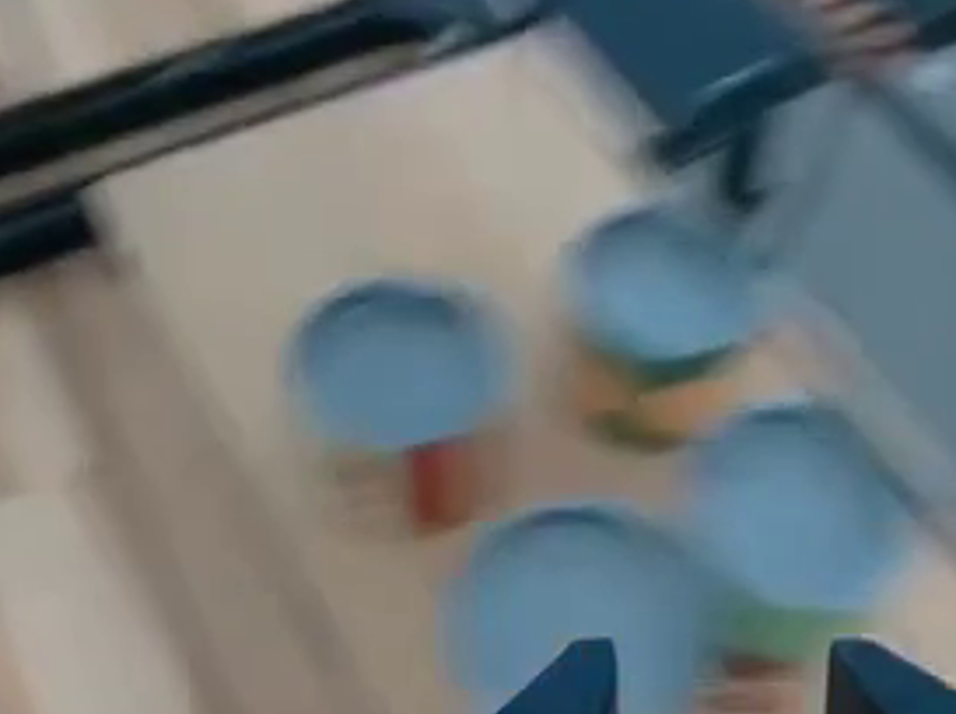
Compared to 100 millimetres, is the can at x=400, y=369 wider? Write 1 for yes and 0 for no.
0

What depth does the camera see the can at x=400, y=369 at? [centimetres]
35.0 centimetres

